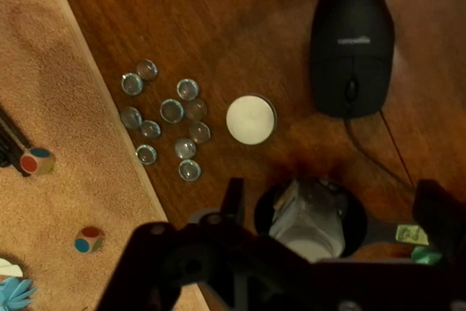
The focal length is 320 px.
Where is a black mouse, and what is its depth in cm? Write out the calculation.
Position in the image: (352, 65)
Opposite edges: (309, 59), (392, 59)
Size in pixels = 392 - 309 = 83 px
Physical size: about 6.1 cm
Depth = focal length * physical size / size in pixels = 320 * 6.1 / 83 = 23.5 cm
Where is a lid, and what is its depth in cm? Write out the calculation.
Position in the image: (251, 120)
Opposite edges: (226, 119), (277, 119)
Size in pixels = 277 - 226 = 51 px
Physical size: about 4.5 cm
Depth = focal length * physical size / size in pixels = 320 * 4.5 / 51 = 28.2 cm
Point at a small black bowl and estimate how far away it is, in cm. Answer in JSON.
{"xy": [357, 216], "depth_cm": 26.8}
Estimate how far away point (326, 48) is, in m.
0.232
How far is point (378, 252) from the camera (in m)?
0.303
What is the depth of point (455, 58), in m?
0.250
